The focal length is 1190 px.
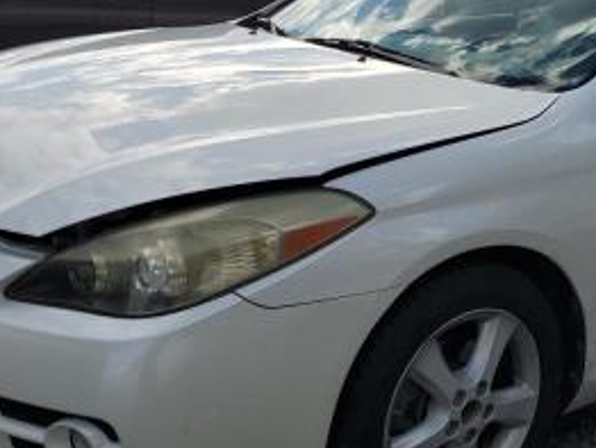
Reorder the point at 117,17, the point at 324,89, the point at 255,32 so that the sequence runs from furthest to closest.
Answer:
the point at 117,17, the point at 255,32, the point at 324,89

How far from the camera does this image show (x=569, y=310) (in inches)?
119

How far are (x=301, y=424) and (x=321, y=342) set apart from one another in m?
0.19

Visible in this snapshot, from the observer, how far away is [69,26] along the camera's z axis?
701 centimetres

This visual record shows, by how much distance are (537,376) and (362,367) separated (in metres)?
0.57

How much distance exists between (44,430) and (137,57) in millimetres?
1339

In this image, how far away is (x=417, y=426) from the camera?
2.84m

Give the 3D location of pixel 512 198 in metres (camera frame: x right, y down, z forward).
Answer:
(0.51, -0.06, 2.79)

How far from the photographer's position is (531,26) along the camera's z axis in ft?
11.1

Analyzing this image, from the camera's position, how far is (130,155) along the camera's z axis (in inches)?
105

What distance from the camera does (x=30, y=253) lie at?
8.48 ft

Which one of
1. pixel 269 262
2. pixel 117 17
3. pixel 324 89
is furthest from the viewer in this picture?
pixel 117 17

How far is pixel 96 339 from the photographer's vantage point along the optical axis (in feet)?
8.06

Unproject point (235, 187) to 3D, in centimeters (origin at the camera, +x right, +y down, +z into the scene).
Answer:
(-13, -8, 255)

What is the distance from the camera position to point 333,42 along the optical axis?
369cm

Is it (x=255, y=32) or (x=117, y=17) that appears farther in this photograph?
(x=117, y=17)

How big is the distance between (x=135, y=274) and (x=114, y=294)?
0.20ft

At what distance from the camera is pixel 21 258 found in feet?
8.48

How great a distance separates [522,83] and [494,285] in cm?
64

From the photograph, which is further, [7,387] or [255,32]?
[255,32]

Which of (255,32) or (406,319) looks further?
(255,32)

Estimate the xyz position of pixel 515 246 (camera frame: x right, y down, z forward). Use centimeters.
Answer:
(52, 5, 282)

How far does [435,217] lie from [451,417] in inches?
20.4
